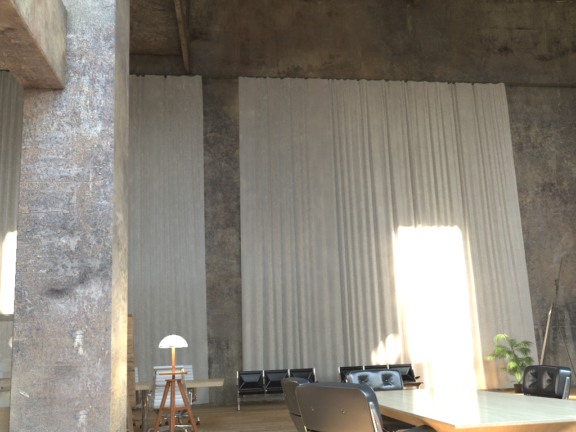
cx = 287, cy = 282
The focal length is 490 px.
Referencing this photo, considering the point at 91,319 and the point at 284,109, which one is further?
the point at 284,109

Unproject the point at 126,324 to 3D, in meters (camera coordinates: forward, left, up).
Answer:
(4.42, 1.44, -0.38)

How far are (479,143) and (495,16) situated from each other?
4283 millimetres

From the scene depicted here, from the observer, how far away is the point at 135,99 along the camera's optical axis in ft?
42.5

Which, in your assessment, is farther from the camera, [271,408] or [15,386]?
[271,408]

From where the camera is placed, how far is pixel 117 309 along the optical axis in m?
4.06

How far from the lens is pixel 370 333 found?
12.7 m

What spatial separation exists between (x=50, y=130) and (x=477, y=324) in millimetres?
11549

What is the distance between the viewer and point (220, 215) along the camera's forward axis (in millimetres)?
12887

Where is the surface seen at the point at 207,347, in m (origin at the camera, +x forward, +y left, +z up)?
(12.31, 2.00, -1.61)

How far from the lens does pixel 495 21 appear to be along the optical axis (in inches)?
583

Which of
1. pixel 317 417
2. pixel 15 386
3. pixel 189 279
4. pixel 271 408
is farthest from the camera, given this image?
pixel 189 279

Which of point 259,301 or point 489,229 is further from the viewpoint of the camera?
point 489,229

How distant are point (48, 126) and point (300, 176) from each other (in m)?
9.54

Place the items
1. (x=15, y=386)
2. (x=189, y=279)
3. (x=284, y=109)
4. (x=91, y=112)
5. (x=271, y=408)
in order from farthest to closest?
1. (x=284, y=109)
2. (x=189, y=279)
3. (x=271, y=408)
4. (x=91, y=112)
5. (x=15, y=386)

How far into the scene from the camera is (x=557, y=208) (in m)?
14.0

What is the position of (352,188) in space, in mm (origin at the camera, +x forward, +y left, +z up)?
(13244, -1741, 2522)

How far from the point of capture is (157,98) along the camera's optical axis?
13.1 m

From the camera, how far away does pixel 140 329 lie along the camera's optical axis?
471 inches

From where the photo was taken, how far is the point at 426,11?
14.6 m

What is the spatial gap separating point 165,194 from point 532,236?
10.1 m

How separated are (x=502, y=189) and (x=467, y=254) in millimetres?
2192

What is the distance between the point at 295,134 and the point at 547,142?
740 cm
